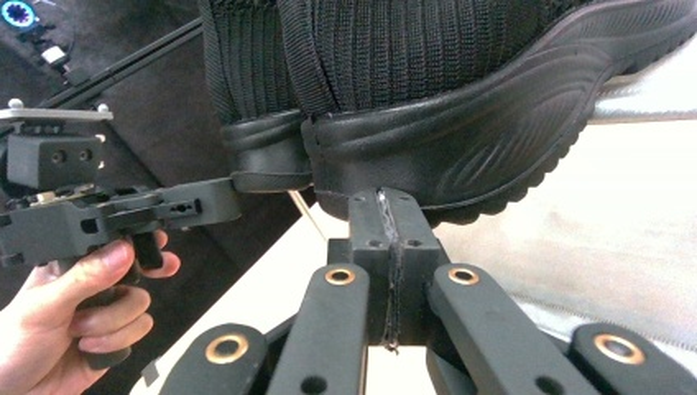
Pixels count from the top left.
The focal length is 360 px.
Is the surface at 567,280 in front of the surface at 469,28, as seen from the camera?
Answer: No
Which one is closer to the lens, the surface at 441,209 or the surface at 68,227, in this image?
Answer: Checking the surface at 441,209 against the surface at 68,227, the one with less depth is the surface at 441,209.
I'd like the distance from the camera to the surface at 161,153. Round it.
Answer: From the lens, the surface at 161,153 is about 45 in away.
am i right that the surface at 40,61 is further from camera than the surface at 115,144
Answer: No
